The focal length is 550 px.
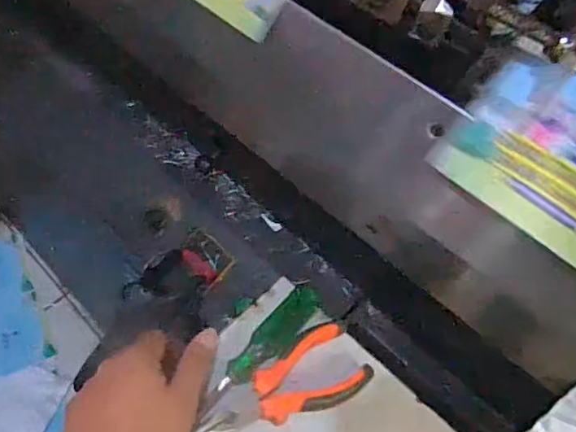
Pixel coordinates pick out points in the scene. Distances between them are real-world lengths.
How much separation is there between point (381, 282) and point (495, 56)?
0.947ft

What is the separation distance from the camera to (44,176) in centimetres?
113.5

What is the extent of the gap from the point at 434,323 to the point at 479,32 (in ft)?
0.989

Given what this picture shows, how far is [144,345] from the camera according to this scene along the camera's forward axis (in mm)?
412

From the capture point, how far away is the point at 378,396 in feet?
1.453

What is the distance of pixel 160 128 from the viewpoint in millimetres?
689

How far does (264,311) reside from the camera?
45.6 cm

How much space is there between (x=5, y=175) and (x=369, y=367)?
3.249ft

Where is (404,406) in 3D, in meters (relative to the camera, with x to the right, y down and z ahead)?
(0.082, 0.142, 0.444)

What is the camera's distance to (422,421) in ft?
1.456

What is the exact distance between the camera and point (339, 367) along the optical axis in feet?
1.461

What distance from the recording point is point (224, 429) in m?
0.402

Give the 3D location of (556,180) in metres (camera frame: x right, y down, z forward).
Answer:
(0.185, -0.027, 0.428)

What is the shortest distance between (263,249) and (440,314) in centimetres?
20.5

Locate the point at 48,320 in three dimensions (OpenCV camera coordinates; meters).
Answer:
(-0.495, 0.213, 1.064)

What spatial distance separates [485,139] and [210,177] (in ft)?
1.114

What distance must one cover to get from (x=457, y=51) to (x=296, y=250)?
302 millimetres

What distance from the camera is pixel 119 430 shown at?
0.339 metres
